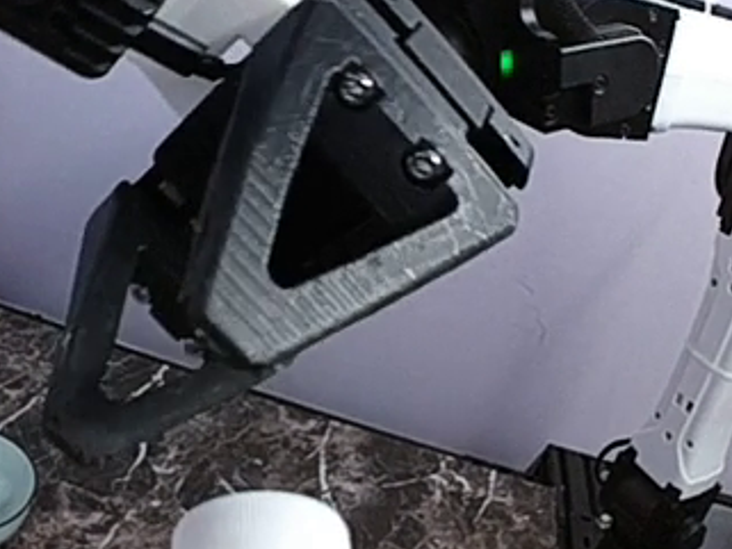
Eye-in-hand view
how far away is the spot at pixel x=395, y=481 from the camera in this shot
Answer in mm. 697mm from the camera.
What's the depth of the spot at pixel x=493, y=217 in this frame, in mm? Approximately 163mm.
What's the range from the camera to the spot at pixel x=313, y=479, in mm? The spot at pixel x=313, y=479 sits about 667mm away.
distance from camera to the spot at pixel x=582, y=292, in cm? Its depth is about 76cm.
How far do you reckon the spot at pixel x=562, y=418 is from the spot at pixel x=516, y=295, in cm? That's roughly 15cm.
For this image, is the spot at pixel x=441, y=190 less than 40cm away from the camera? yes
